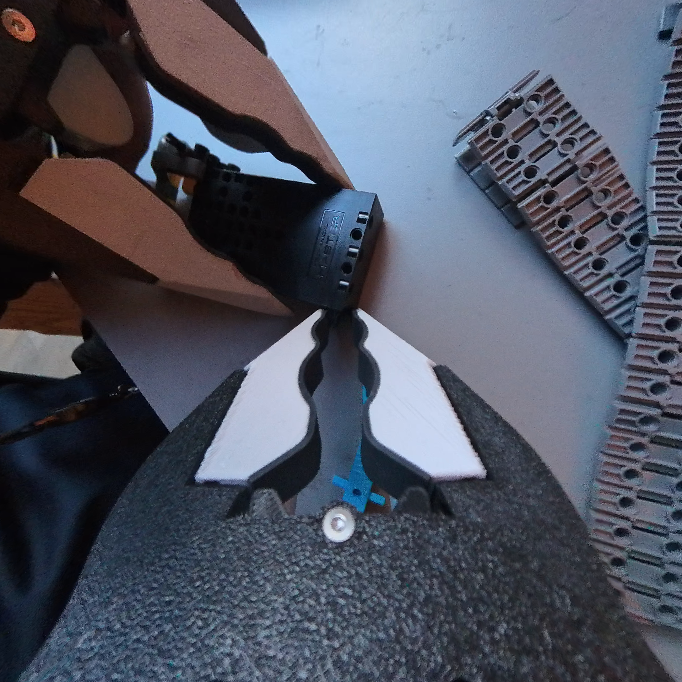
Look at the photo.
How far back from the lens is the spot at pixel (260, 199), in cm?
14.8cm
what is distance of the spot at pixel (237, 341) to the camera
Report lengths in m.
0.181m
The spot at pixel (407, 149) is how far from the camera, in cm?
15.4cm
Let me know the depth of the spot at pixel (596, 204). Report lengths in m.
0.119m
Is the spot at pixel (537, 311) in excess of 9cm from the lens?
Yes
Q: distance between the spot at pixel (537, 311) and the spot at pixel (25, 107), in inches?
7.6in
